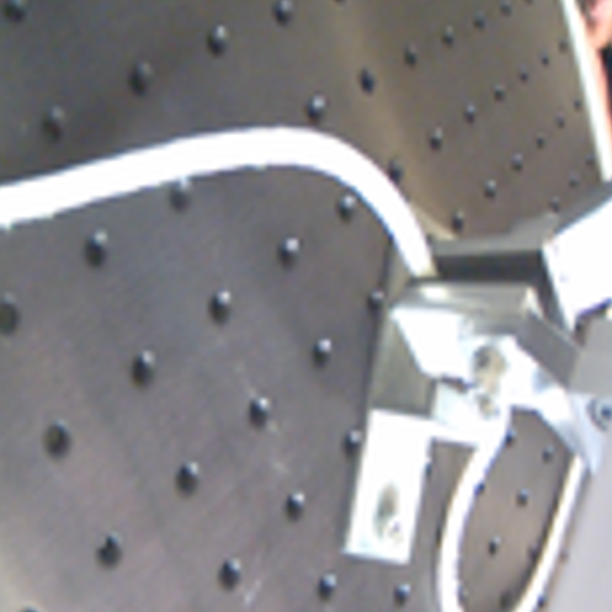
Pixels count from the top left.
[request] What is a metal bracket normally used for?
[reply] Holding or supporting parts
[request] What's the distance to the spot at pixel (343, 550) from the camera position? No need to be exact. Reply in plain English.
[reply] Approximately 17 cm.
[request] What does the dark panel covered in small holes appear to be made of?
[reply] The panel appears to be made of metal.
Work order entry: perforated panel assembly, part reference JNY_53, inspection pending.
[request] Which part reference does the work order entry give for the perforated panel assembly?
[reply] JNY_53
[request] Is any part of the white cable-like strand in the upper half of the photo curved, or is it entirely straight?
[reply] Part of it is curved.
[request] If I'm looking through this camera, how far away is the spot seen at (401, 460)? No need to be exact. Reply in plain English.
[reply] The camera is 18 cm from the spot seen at (401, 460).
